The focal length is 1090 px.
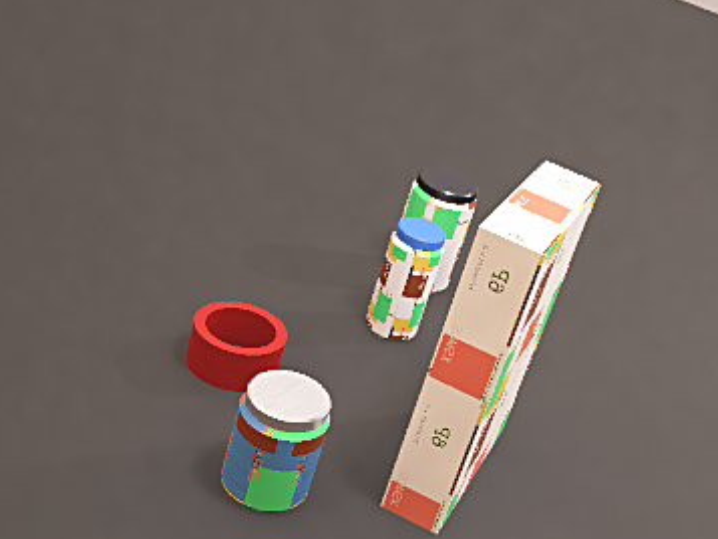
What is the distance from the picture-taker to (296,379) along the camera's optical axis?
101.6 centimetres

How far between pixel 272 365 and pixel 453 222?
1.154ft

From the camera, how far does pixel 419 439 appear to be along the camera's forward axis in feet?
3.316

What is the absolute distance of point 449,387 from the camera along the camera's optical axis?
977mm

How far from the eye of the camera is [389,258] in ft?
4.219

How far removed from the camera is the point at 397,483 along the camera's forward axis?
40.90 inches

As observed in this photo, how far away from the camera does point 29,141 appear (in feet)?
5.027

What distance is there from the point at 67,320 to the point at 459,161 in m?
0.885

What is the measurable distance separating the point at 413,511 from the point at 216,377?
257mm

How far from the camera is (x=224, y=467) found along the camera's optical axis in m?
1.022

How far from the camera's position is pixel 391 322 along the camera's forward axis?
1.307 metres

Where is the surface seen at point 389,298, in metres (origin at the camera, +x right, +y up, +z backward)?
(0.037, -0.035, -1.296)

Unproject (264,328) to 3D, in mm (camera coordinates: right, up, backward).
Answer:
(-102, -65, -1212)

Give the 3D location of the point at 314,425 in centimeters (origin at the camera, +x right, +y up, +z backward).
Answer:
(-3.8, -13.8, -97.5)

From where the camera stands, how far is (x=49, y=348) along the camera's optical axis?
1145 millimetres
